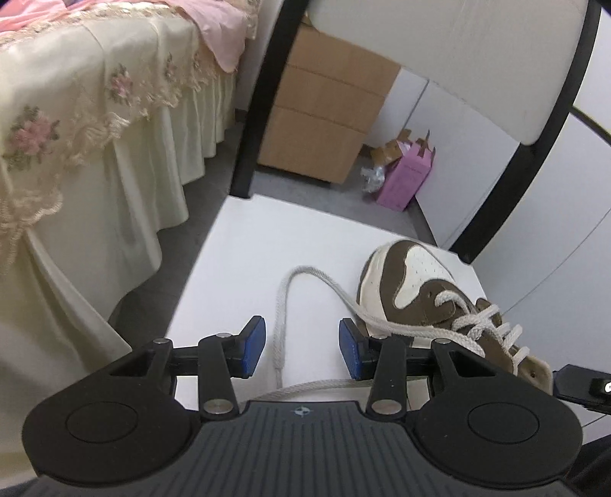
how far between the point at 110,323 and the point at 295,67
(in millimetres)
Approx. 813 millimetres.
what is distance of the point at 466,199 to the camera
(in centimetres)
Approx. 81.9 centimetres.
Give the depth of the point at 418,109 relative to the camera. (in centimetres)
Approx. 117.0 centimetres.
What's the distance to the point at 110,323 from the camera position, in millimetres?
Approx. 356 millimetres.
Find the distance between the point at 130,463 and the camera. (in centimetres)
Approx. 3.7 centimetres.
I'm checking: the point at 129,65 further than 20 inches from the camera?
No.
